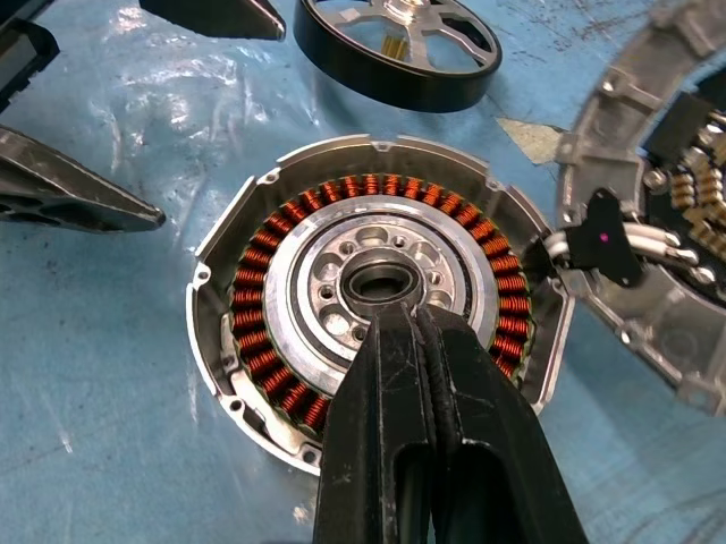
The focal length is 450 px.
The camera is separated from the motor housing at (244, 330) by 111 mm.
The camera sees point (549, 47) at a depth of 208 mm.
Between point (114, 122) and point (532, 291), the one that lies farther from the camera is point (114, 122).
In this photo, of point (192, 71) and point (572, 169), the more distant one is point (192, 71).
Measured from the camera, point (509, 249) is 120 mm away.
Point (677, 308) appears at a camera distance of 93 mm.
A straight line from the motor housing at (244, 330) to point (509, 249) would be 72 mm long.
